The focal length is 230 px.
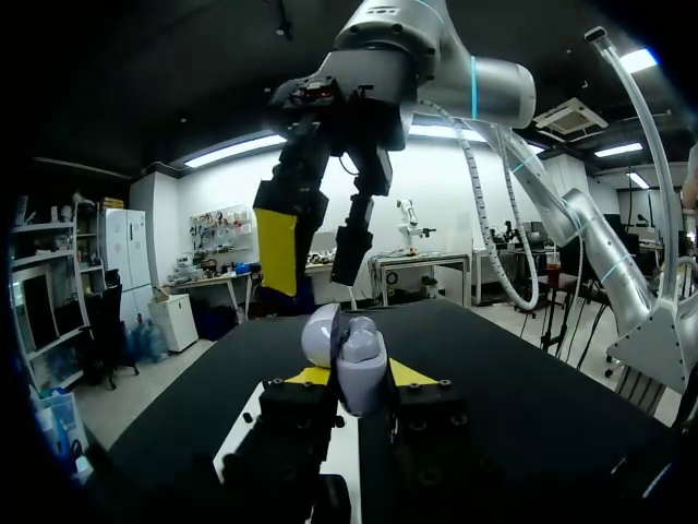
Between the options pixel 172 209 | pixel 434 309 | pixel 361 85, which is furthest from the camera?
pixel 172 209

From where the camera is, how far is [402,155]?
9.758ft

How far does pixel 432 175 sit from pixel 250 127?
106.92 inches

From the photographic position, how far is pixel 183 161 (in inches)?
89.31

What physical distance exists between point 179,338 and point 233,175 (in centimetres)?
242.9

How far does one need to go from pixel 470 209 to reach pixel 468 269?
1150mm

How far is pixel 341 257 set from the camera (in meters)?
0.18

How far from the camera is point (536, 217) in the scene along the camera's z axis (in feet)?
10.48

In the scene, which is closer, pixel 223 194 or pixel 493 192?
pixel 223 194

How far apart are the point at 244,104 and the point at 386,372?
3.58 meters

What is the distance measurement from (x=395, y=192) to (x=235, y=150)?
2.34 m

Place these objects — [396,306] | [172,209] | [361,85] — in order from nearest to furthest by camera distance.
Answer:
[361,85]
[396,306]
[172,209]

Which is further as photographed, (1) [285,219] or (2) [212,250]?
(2) [212,250]

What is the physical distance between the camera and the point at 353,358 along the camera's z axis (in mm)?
93

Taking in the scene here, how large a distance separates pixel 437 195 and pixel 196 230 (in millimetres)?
3701

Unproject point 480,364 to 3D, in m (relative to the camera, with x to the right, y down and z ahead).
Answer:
(0.195, 0.151, 0.334)

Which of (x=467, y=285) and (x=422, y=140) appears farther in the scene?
(x=422, y=140)

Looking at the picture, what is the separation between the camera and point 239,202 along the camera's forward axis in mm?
2888

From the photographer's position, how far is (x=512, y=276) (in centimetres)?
327.2

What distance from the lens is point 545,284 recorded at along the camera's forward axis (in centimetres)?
80.2

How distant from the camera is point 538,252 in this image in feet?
6.84

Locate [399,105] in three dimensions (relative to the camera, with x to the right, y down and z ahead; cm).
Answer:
(2.0, -10.0, 10.8)

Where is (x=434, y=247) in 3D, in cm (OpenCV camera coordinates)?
(95.9, -38.3, 307.8)
